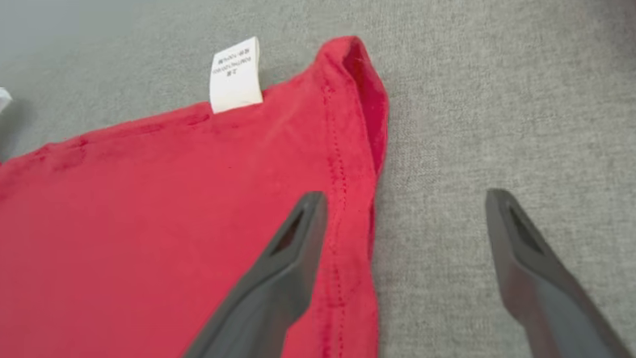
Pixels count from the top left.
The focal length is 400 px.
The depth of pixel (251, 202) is 173 millimetres.
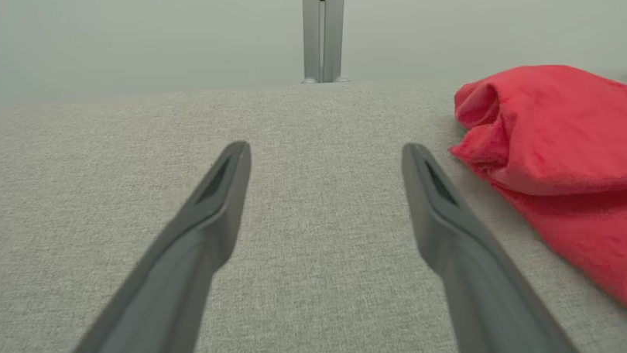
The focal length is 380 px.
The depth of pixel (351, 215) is 268 millimetres.
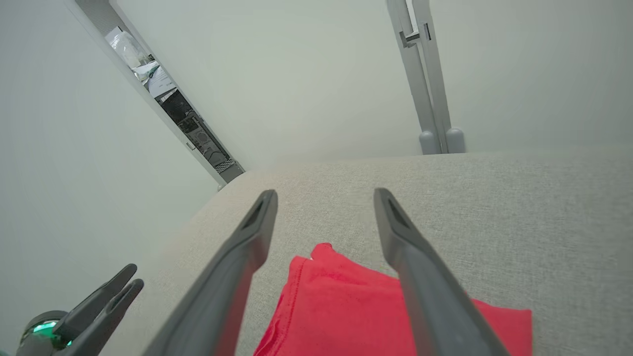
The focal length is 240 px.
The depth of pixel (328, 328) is 210 millimetres.
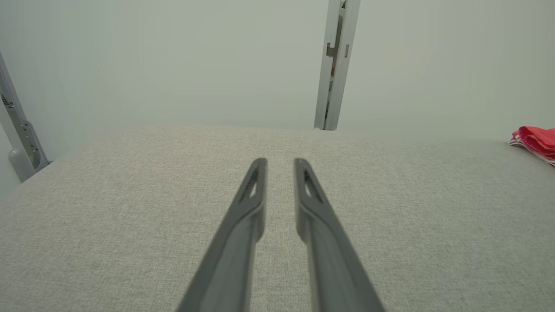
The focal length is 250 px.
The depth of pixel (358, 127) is 847 millimetres.
